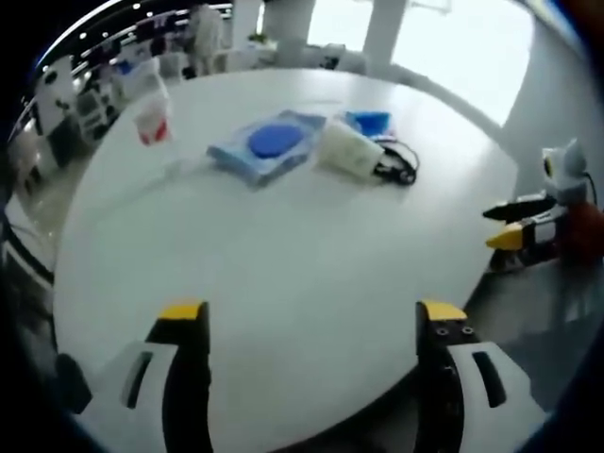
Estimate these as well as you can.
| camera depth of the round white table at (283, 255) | 0.192 m |
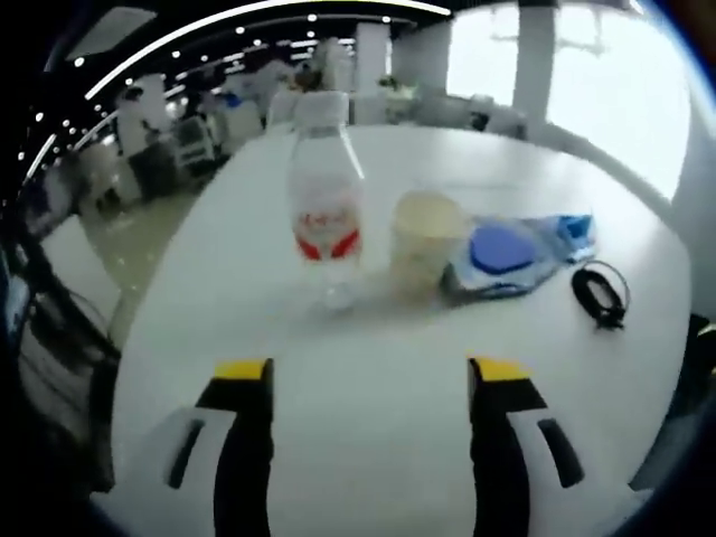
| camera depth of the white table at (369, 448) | 0.127 m |
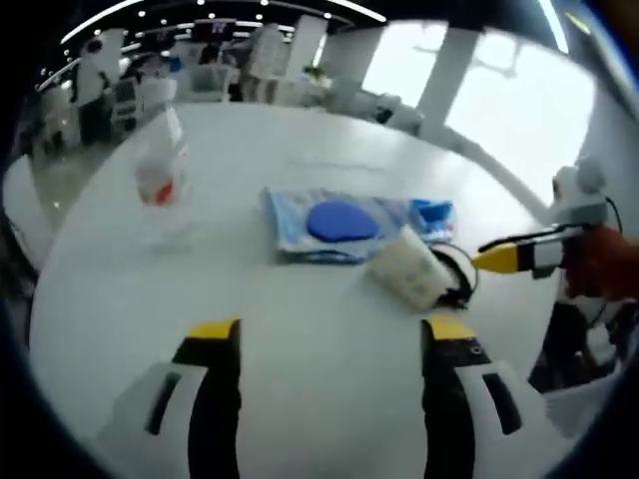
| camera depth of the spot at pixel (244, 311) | 0.172 m |
